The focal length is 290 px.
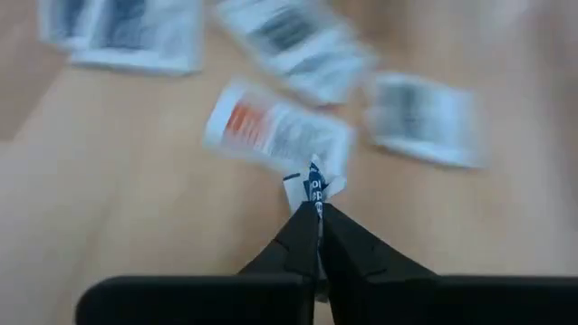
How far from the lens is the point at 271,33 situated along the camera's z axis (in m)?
0.158

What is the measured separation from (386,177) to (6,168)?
0.507ft

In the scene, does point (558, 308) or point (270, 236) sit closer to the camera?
point (558, 308)

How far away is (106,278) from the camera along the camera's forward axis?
3.99 inches

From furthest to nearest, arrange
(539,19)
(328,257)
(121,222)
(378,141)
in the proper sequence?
(539,19), (378,141), (121,222), (328,257)

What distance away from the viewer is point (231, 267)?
111 millimetres

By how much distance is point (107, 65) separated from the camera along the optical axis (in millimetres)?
133

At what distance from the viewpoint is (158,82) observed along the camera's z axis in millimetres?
135

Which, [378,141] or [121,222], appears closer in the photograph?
[121,222]

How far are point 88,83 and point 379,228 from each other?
0.468 feet

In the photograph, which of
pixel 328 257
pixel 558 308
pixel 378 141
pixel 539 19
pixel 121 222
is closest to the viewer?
pixel 558 308

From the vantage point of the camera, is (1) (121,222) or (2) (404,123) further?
(2) (404,123)

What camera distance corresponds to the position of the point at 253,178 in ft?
0.413

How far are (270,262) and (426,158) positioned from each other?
11.5 cm

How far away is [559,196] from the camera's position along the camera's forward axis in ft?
0.513

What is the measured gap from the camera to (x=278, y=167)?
0.130 meters

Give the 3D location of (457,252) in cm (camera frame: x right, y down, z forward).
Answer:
(7.7, 4.1, 13.2)

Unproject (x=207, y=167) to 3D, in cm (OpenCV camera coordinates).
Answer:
(-3.5, 0.2, 12.4)

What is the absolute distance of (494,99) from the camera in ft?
0.577

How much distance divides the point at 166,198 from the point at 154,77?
2.32 inches

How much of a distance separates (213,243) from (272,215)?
0.084ft

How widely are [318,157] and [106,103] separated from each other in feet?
0.314

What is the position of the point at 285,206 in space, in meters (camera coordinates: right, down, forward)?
(-0.001, 0.019, 0.124)
